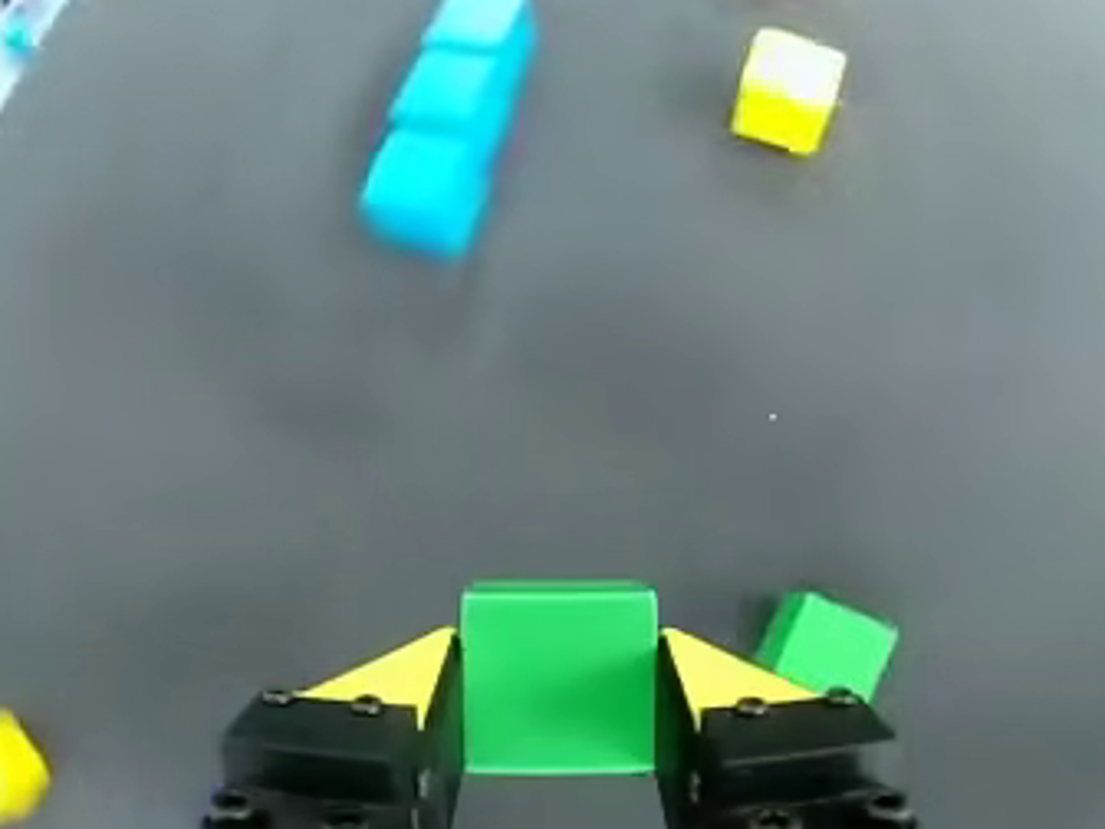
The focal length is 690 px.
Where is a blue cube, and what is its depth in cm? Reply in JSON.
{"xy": [429, 182], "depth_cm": 21.6}
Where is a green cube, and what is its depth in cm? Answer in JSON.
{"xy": [560, 656], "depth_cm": 9.9}
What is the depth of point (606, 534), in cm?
21.0
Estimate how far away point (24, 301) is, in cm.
26.2
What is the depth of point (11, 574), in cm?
22.6
